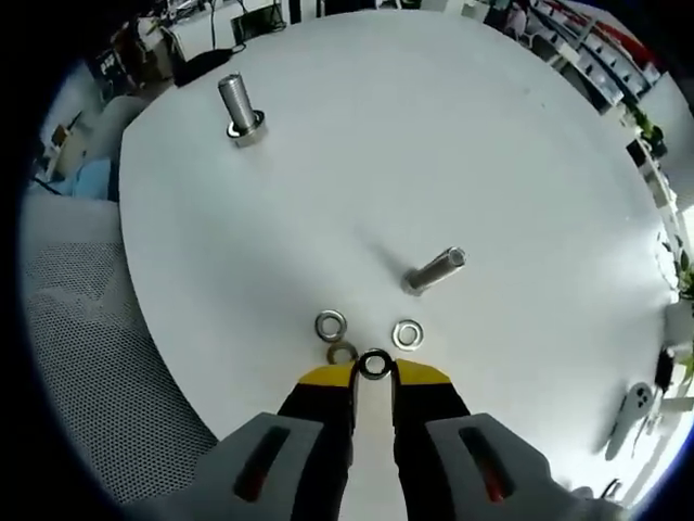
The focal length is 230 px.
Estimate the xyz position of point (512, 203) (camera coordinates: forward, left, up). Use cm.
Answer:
(16.4, -12.7, 4.9)

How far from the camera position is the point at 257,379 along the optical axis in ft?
0.39

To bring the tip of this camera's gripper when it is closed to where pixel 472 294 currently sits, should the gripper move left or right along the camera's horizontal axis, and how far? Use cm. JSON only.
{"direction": "right", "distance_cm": 6.1}

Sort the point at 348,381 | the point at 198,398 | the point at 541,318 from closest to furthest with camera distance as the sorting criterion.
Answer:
the point at 348,381 < the point at 198,398 < the point at 541,318

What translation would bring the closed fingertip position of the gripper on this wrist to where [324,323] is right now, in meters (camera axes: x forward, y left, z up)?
(0.003, 0.035, 0.018)

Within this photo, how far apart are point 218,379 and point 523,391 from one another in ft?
0.72

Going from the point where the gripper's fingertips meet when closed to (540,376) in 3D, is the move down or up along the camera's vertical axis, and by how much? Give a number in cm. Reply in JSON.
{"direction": "down", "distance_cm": 3.8}

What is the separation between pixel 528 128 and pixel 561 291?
0.683ft

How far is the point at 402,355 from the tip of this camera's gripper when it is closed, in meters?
0.01

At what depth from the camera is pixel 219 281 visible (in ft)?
0.43

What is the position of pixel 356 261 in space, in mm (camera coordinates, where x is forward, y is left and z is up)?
(141, 5, 0)

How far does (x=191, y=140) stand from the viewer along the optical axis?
16.3cm

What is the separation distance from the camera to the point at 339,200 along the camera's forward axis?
0.15m

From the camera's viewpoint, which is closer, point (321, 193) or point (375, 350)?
point (375, 350)

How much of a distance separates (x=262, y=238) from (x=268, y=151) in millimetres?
77

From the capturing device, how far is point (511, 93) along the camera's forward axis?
0.23m

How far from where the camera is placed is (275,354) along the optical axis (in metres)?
0.12

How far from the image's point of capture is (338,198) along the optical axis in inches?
5.97

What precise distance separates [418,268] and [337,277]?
0.05 meters

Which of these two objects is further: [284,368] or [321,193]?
[321,193]

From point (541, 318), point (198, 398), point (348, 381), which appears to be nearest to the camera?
point (348, 381)

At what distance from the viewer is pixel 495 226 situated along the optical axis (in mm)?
156

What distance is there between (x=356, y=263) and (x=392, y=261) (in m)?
0.02

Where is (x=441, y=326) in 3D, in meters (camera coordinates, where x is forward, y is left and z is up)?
(0.134, -0.049, -0.041)

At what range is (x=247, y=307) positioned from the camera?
12.9 cm

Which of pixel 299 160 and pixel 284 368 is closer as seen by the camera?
pixel 284 368

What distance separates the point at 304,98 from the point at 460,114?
6.30 inches
